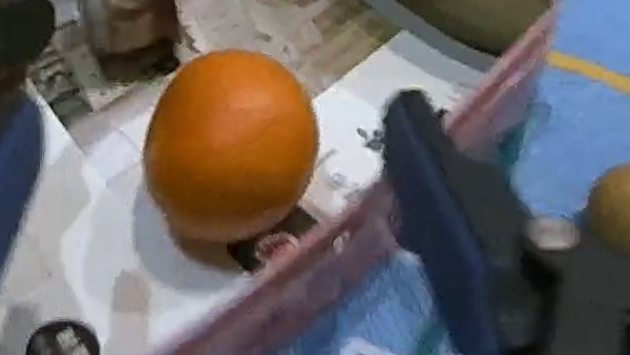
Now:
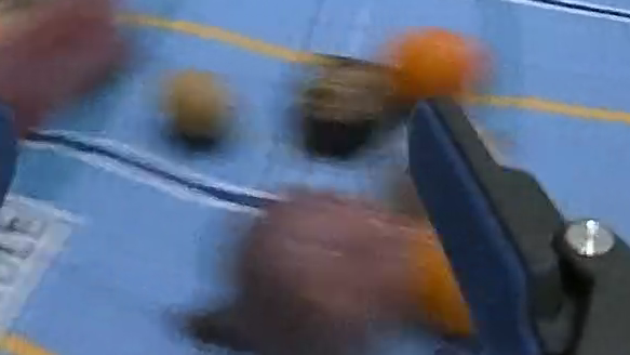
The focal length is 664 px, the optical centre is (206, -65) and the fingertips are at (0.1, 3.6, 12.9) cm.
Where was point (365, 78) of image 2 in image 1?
out of view
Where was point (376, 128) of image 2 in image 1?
out of view
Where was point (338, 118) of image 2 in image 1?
out of view
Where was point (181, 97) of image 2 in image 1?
[626, 202]
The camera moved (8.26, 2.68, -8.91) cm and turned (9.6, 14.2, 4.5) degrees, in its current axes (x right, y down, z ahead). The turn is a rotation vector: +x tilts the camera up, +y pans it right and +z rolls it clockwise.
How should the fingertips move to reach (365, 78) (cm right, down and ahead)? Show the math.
In image 1: out of view, so can't triangulate
Depth by eye ~ 22.9 cm
Right of the camera ~ 5.7 cm
Down from the camera ~ 5.1 cm
Offset = (right, down, depth) - fingertips = (5.7, 5.1, 22.9) - (0.1, 3.6, 12.9) = (5.6, 1.5, 10.0) cm
Would closing now pinch that exact spot? no
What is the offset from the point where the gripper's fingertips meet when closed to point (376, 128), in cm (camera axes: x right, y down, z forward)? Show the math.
In image 1: out of view, so can't triangulate
Depth by eye ~ 22.1 cm
Right of the camera ~ 6.0 cm
Down from the camera ~ 6.7 cm
Offset = (right, down, depth) - fingertips = (6.0, 6.7, 22.1) - (0.1, 3.6, 12.9) = (5.9, 3.1, 9.2) cm
Would closing now pinch that exact spot? no
